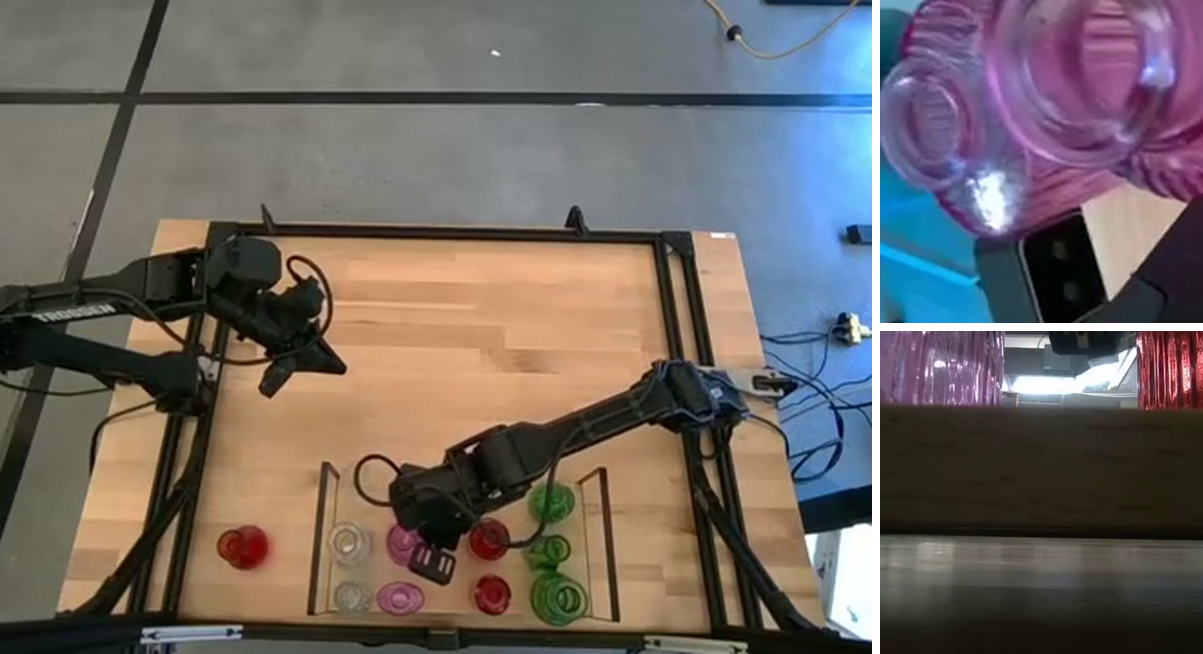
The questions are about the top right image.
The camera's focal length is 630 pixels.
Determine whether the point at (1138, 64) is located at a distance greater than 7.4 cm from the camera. Yes.
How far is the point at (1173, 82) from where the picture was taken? The point at (1173, 82) sits about 0.099 m away.
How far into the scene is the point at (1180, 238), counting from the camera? The depth is 0.085 m.
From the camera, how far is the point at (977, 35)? Looks like 0.165 m.
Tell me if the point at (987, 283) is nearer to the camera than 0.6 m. Yes.
